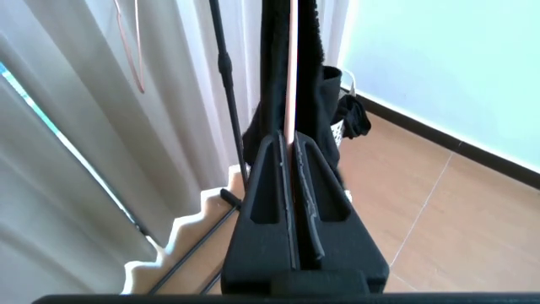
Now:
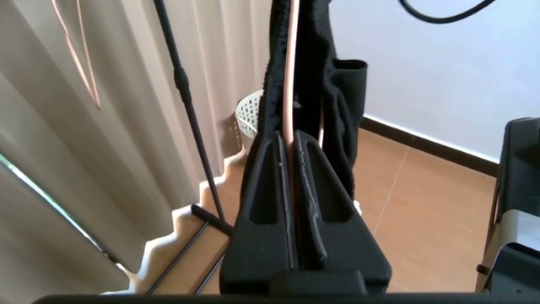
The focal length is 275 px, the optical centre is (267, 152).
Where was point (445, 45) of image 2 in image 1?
[514, 42]
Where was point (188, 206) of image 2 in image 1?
[217, 189]
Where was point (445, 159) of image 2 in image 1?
[494, 169]
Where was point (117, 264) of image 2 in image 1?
[147, 237]
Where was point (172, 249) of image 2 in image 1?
[199, 229]
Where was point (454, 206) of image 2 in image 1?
[498, 221]
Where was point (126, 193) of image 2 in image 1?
[161, 171]
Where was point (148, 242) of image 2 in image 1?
[176, 219]
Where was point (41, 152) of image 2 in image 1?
[88, 125]
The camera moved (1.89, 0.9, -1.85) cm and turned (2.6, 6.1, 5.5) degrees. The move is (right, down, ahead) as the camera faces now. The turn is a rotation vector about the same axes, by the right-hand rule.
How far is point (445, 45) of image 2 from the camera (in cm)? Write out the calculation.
Same point in image 1: (514, 42)
Lens distortion: small
Without the rotation = (514, 42) rotated by (-2.6, -6.1, -5.5) degrees = (452, 45)
Shift in x = 452 - 445 = 7 px, too small to triangulate
Depth: about 119.8 cm
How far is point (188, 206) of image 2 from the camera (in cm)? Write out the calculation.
Same point in image 1: (217, 189)
Lens distortion: small
Without the rotation = (217, 189) rotated by (-2.6, -6.1, -5.5) degrees = (190, 209)
Shift in y = 209 - 206 = 3 px, too small to triangulate
Depth: about 134.1 cm
